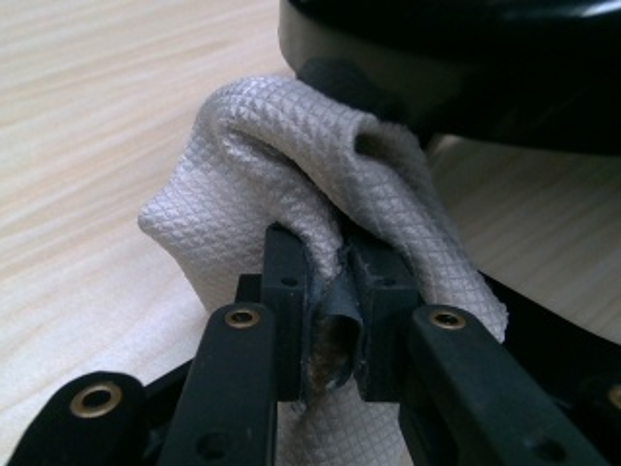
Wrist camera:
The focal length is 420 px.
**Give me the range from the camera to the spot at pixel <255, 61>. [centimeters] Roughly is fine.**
23

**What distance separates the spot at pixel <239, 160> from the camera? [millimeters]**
90

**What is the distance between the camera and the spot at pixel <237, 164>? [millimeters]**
90

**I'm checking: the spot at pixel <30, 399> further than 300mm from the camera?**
No.

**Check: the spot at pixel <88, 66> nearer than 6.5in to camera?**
No.

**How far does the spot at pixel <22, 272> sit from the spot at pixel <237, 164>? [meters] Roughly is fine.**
0.12

